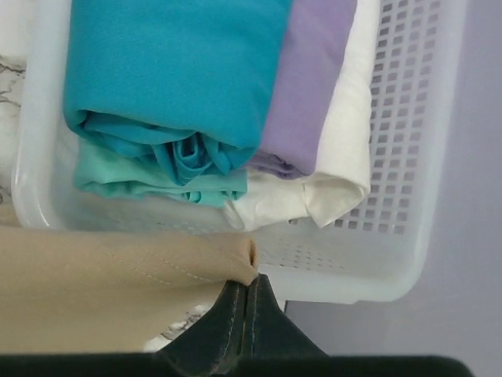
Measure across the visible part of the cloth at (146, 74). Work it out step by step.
Actual span ≈ 9.2 cm
Edge pixels: (67, 68), (273, 86)
Apparent span = √((273 - 67)² + (86 - 68)²) = 207 px
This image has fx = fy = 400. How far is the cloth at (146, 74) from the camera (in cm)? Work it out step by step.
Distance from the camera = focal length × actual span / apparent span = 400 × 9.2 / 207 = 17.8 cm
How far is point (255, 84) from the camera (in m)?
0.19
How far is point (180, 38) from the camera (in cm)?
17.1
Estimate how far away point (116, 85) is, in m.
0.16
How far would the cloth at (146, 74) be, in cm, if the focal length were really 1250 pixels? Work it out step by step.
Distance from the camera = focal length × actual span / apparent span = 1250 × 9.2 / 207 = 55.6 cm
